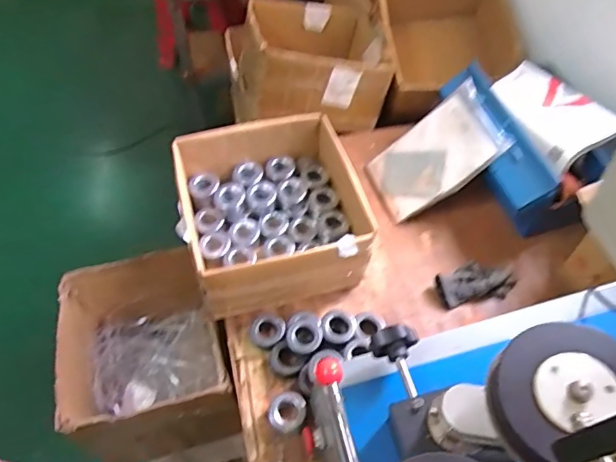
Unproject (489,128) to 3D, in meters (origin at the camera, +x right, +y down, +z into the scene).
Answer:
(0.359, -0.202, 0.976)

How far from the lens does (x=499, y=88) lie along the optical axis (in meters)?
1.12

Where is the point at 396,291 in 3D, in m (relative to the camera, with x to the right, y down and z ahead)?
(0.176, 0.121, 0.979)

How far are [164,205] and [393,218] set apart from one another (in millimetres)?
1430

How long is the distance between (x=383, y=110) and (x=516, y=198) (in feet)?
1.34

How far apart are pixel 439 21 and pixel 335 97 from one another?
48.4 centimetres

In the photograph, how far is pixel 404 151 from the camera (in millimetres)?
1108

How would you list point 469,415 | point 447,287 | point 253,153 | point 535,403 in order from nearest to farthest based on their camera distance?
point 535,403 → point 469,415 → point 447,287 → point 253,153

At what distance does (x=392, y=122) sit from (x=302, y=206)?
35.9cm

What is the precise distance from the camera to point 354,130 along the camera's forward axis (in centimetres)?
122.0

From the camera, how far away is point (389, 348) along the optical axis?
0.64 metres

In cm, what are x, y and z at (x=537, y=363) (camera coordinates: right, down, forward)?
(21.1, 12.2, 45.4)

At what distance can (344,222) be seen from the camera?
979 millimetres

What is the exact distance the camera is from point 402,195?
1.06 meters

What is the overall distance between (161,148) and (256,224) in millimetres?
1250

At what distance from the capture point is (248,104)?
1.23 metres

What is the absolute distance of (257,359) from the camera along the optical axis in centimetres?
89.3

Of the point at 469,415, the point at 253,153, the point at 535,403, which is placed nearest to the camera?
the point at 535,403

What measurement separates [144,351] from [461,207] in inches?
30.21

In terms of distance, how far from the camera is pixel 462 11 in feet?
4.51

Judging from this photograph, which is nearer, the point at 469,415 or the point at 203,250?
the point at 469,415

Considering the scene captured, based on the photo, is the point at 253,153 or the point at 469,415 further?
the point at 253,153

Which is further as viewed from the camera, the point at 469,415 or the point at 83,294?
the point at 83,294
